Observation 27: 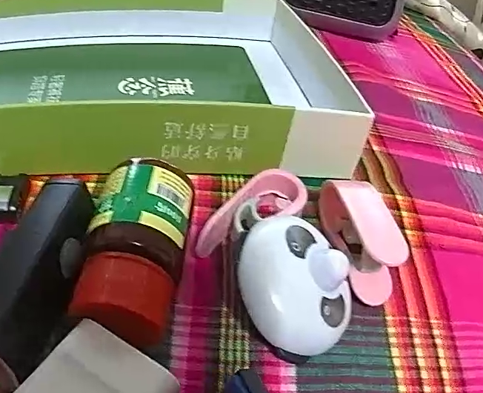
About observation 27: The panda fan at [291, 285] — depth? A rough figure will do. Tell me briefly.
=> About 13 cm from the camera.
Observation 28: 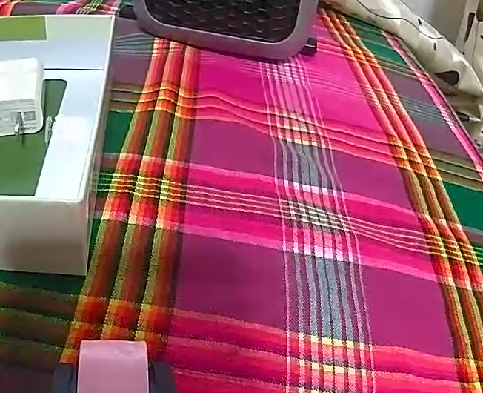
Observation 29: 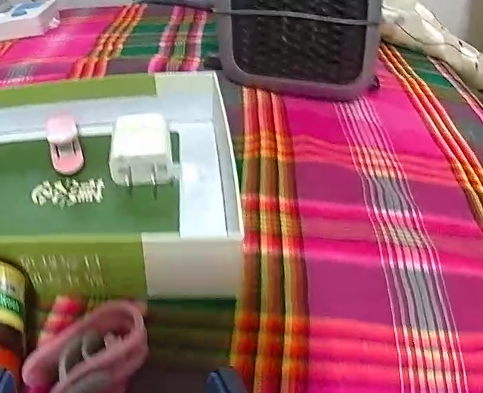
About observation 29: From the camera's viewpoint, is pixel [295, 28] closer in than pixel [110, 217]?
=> No.
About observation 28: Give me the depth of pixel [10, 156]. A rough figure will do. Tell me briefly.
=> Around 18 cm.
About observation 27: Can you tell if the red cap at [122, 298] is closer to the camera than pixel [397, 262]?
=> Yes.
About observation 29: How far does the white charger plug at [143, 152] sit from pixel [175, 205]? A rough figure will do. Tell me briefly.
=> About 3 cm apart.
